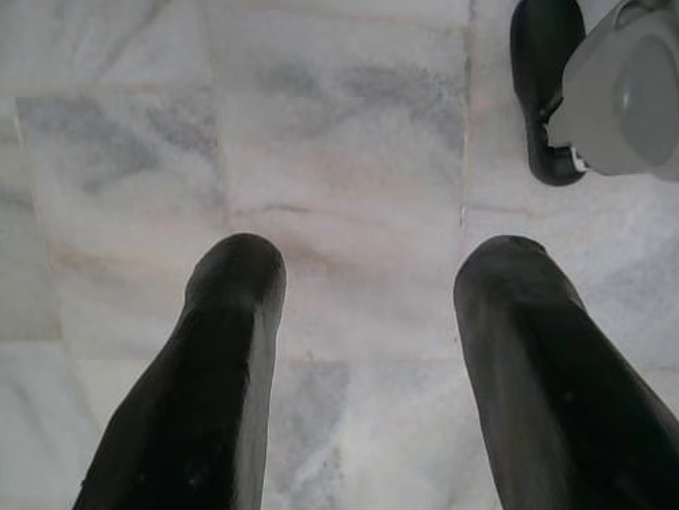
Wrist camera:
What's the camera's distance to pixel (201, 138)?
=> 609 millimeters
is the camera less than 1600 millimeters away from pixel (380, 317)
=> yes
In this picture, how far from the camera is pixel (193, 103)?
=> 595 millimeters
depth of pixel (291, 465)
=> 734 millimeters
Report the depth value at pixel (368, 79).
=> 570 millimeters
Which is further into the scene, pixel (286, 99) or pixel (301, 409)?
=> pixel (301, 409)
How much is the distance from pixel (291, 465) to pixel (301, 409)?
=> 88 millimeters
